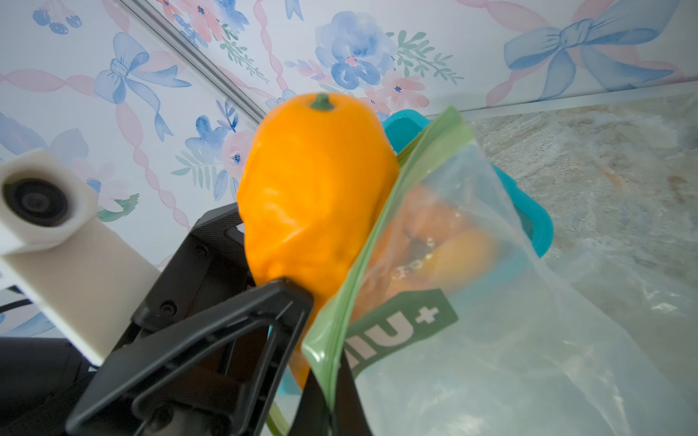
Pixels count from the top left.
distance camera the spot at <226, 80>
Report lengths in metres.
0.656 metres.

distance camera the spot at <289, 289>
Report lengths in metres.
0.082 metres.

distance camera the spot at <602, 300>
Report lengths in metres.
0.253 metres.

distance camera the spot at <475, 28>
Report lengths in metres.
0.330 metres.

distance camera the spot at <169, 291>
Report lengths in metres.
0.124 metres.

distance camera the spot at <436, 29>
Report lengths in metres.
0.351 metres.

